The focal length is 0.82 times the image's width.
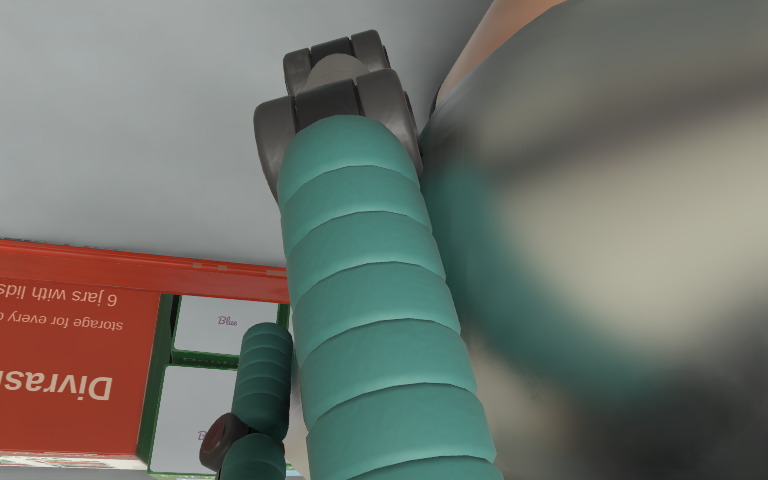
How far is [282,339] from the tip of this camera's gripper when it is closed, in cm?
4.7

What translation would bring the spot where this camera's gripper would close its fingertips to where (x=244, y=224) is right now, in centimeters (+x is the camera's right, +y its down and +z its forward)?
(-7.4, -1.0, 14.8)

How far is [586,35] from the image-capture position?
62mm

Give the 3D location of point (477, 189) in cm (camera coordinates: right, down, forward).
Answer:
(0.9, -0.5, 6.4)

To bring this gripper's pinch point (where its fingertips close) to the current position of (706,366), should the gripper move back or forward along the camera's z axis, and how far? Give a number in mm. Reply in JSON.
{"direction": "back", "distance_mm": 125}

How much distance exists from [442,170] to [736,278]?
0.032m

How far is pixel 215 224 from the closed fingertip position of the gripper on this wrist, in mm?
169

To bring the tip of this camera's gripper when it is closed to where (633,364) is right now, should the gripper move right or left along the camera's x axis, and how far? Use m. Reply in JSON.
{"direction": "right", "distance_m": 0.018}

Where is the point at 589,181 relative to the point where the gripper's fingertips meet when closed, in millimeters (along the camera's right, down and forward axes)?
(14, -7, -121)

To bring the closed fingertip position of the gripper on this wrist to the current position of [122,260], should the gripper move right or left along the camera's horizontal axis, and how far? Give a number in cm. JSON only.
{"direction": "left", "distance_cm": 12.5}

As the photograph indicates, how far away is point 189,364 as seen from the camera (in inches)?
19.61

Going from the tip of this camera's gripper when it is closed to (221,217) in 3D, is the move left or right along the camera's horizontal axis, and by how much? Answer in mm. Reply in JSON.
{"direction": "left", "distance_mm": 86}

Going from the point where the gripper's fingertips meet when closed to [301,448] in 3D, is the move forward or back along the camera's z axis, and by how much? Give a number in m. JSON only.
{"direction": "forward", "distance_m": 0.022}

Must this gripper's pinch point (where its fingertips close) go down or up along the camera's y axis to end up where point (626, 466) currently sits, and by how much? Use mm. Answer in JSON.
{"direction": "down", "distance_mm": 19}

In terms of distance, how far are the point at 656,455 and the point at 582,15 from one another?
0.145 ft

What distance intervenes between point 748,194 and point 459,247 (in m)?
0.027

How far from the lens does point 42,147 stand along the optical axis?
309mm

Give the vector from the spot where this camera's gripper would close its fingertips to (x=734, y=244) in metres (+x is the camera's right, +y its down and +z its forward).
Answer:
(0.023, -0.002, -0.128)

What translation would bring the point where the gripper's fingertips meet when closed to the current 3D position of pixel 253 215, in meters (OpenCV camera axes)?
(-0.070, -0.014, 0.151)

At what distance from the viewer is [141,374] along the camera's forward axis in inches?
17.81
